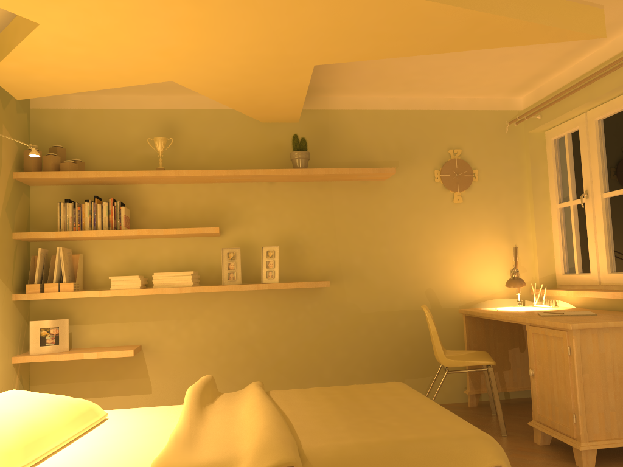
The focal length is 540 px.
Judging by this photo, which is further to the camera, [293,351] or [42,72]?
[293,351]

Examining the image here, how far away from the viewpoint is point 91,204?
367 cm

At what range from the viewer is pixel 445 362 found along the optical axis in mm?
3405

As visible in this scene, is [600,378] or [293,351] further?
[293,351]

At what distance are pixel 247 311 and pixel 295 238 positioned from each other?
656 mm

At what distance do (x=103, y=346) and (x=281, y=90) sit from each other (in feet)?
7.16

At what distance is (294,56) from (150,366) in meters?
2.39

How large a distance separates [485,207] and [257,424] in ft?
9.66

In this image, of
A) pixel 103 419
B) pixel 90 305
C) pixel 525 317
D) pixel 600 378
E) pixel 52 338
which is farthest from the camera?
pixel 90 305

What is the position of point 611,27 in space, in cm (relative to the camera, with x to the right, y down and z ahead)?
(176, -121, 317)

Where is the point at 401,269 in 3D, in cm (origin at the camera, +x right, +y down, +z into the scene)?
(70, 27, 417)

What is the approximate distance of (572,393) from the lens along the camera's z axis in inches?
108

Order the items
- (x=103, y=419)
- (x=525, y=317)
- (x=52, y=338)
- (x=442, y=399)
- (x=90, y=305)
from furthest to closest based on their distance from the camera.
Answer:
(x=442, y=399) → (x=90, y=305) → (x=52, y=338) → (x=525, y=317) → (x=103, y=419)

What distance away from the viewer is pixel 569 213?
13.4 feet

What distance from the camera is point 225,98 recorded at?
3.40 metres

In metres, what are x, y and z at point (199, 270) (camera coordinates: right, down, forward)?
(-0.82, 0.27, 3.96)

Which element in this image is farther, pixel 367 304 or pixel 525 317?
pixel 367 304

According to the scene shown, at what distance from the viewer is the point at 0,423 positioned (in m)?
1.94

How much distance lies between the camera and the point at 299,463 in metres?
1.69

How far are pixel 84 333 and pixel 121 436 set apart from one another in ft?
5.84

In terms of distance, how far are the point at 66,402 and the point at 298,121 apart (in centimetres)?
246

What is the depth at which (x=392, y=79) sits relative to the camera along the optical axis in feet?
12.7

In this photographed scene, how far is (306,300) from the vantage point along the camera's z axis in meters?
4.05
